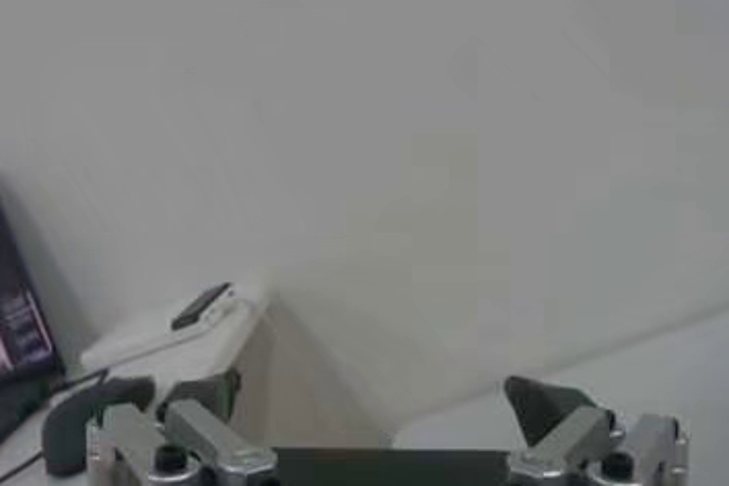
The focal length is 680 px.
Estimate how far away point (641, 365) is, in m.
0.634
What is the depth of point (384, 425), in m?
0.751
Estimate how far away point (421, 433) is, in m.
0.703
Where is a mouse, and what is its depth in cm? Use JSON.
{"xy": [64, 435], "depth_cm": 46.9}
